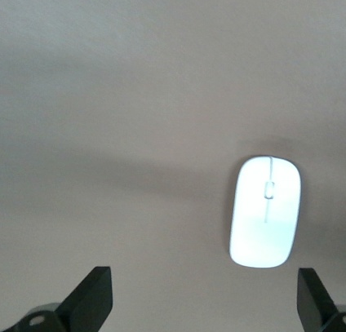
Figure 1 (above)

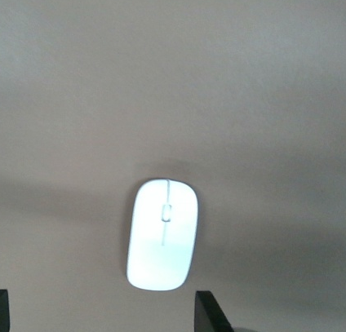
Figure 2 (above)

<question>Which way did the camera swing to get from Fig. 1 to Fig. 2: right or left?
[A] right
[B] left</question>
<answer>A</answer>
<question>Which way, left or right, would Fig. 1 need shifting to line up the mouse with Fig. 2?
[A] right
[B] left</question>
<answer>B</answer>
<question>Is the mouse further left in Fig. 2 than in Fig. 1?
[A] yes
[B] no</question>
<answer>A</answer>
